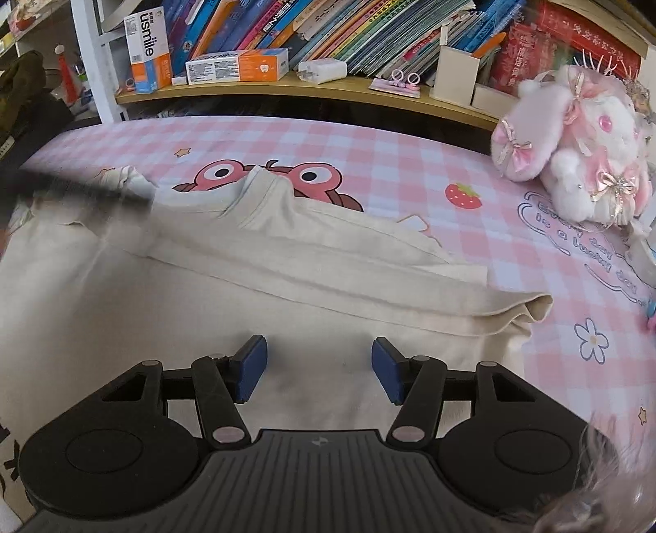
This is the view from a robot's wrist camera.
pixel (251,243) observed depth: 0.190 meters.
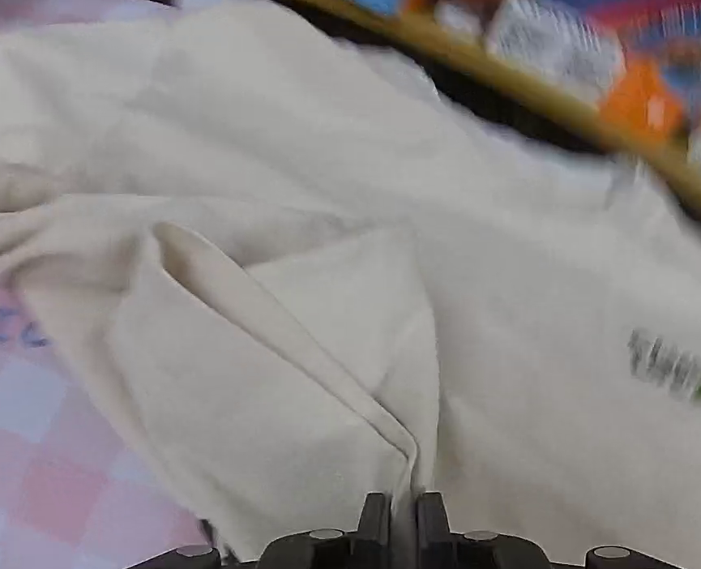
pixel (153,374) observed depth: 0.170 meters.
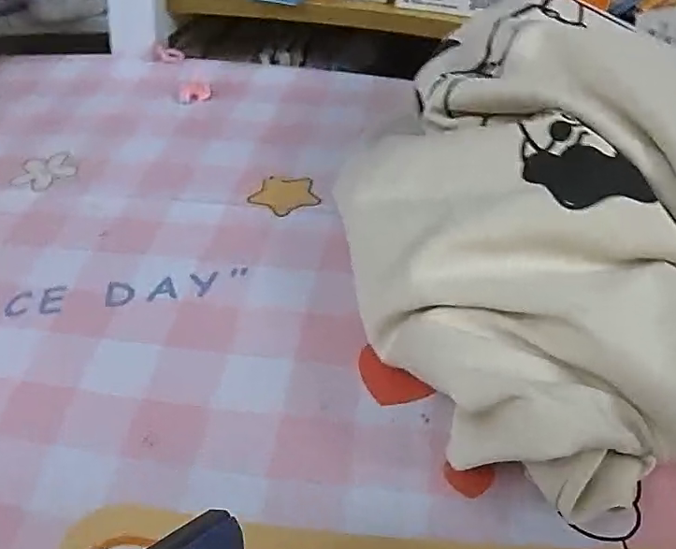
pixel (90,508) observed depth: 0.205 meters.
